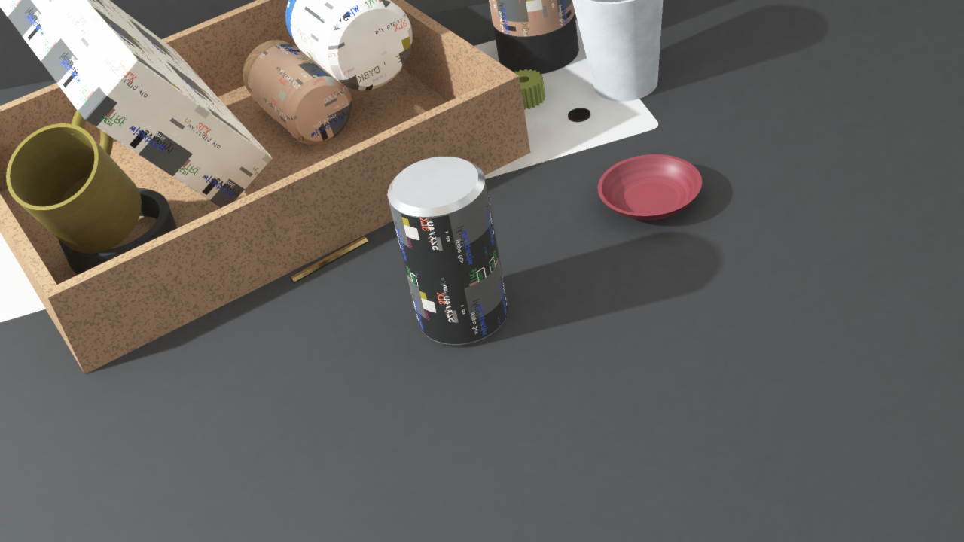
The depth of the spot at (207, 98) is 1022 mm.
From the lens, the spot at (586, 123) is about 1098 mm away.
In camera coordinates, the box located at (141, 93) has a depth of 920 mm.
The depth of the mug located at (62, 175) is 1020 mm.
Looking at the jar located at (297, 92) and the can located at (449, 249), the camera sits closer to the can.
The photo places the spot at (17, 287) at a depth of 1037 mm.
